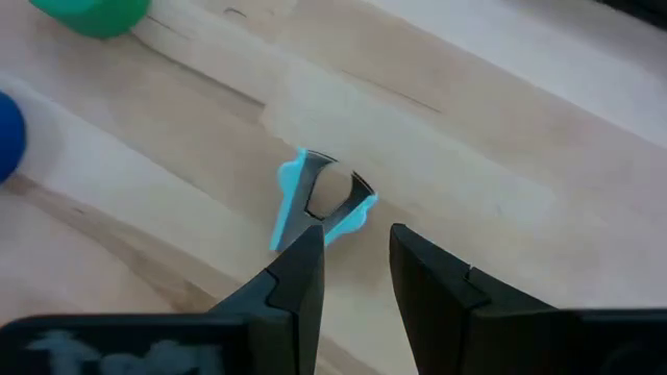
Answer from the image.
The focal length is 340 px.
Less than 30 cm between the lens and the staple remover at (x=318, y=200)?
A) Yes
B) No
A) Yes
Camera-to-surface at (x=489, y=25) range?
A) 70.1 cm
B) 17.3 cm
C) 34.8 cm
B) 17.3 cm
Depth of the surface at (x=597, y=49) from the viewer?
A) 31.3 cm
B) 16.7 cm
B) 16.7 cm
